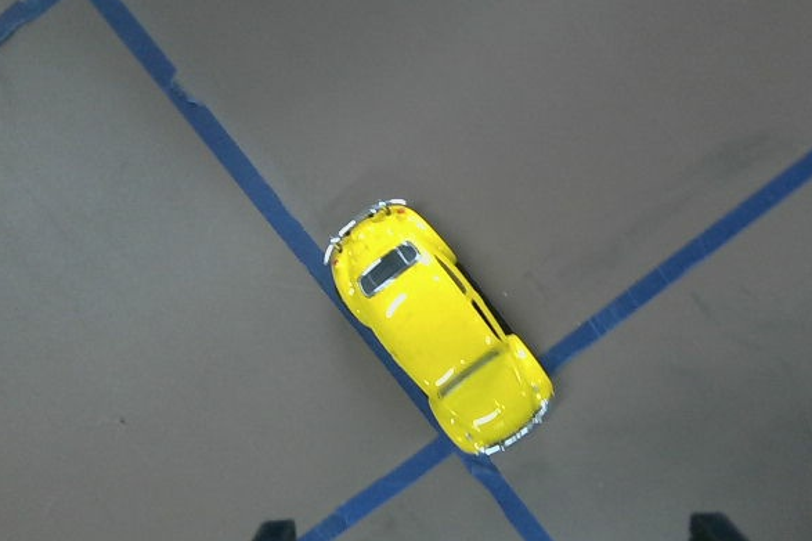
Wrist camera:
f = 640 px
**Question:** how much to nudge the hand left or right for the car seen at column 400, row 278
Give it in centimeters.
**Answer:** 2.7 centimeters left

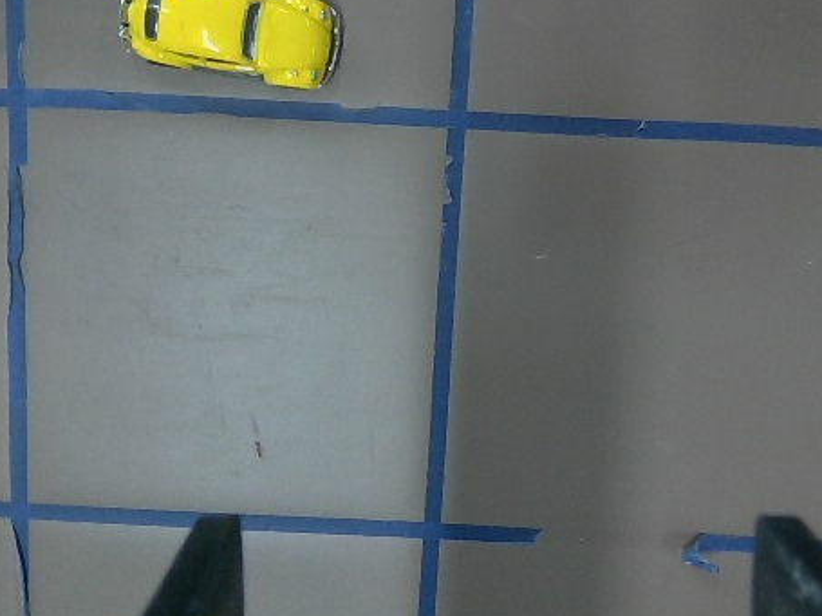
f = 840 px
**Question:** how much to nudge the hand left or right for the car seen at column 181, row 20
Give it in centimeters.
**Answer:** 13.6 centimeters left

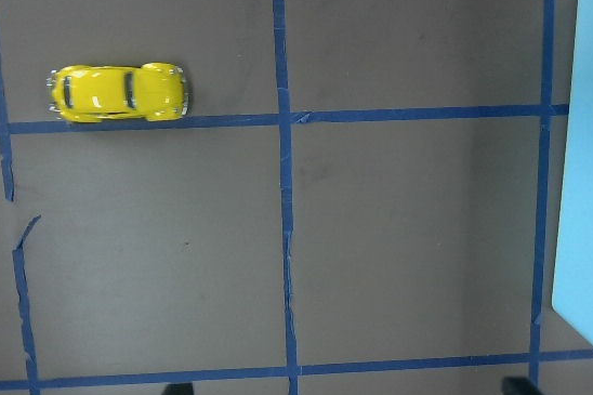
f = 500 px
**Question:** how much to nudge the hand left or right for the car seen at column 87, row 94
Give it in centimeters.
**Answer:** 19.2 centimeters left

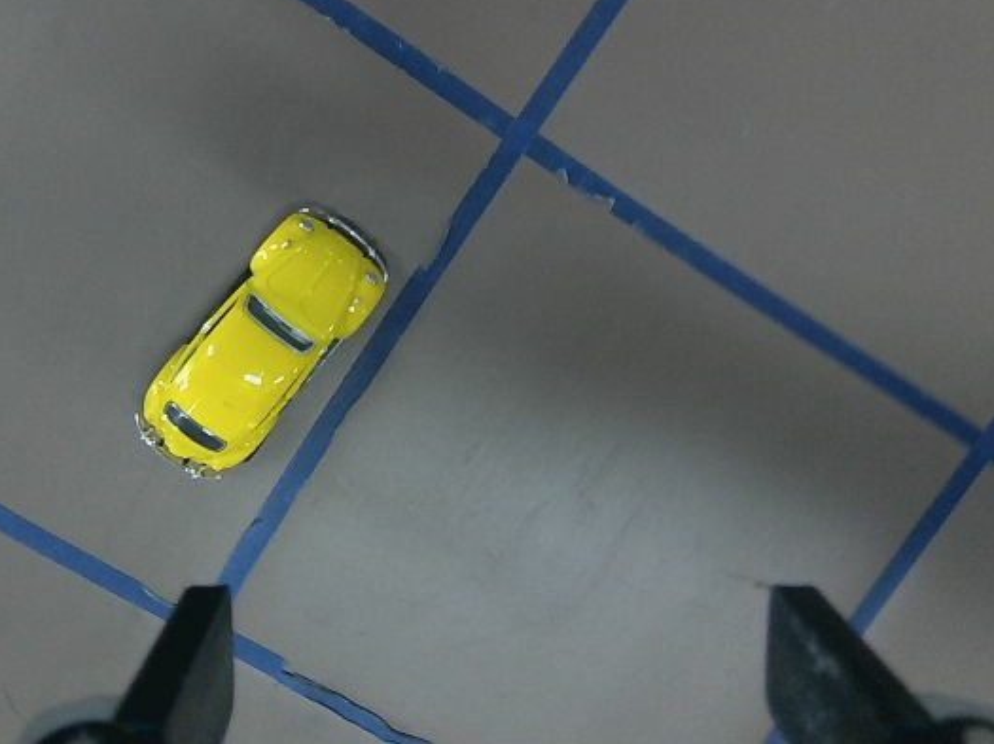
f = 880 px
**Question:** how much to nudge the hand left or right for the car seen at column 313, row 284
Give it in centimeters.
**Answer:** 5.4 centimeters left

